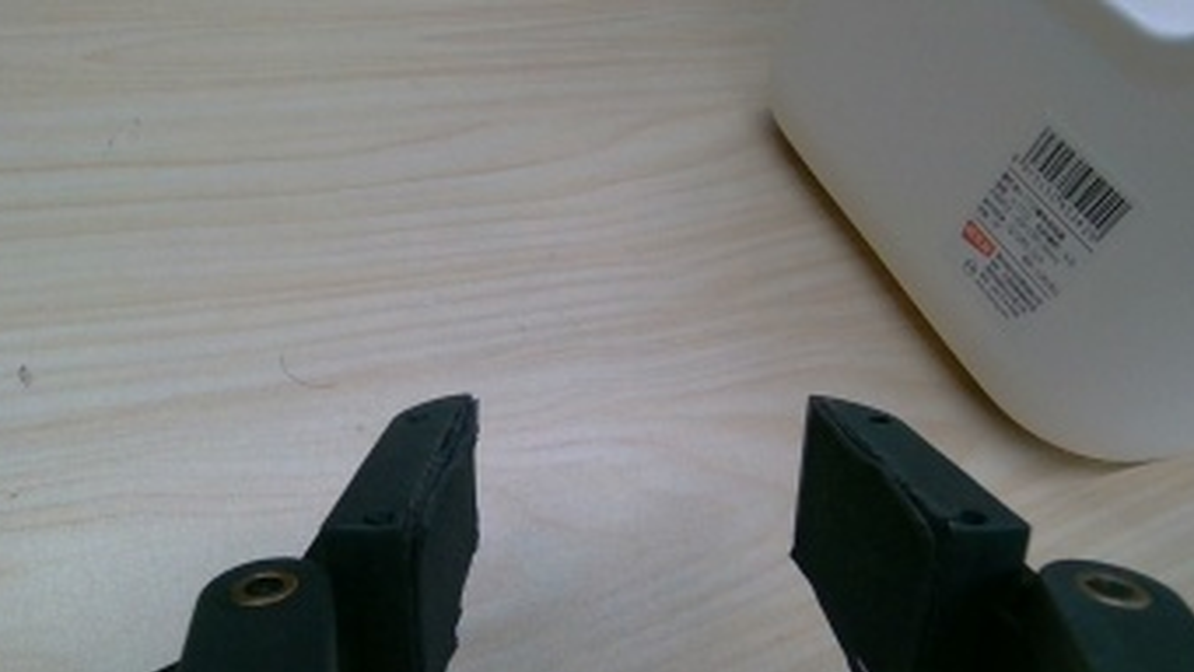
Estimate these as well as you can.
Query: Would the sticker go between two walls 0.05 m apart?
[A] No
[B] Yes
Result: B
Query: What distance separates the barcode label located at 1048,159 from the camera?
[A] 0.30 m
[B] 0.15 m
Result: B
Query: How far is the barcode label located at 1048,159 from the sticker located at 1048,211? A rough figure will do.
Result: 0.01 m
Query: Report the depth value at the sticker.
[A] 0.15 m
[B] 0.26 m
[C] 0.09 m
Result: A
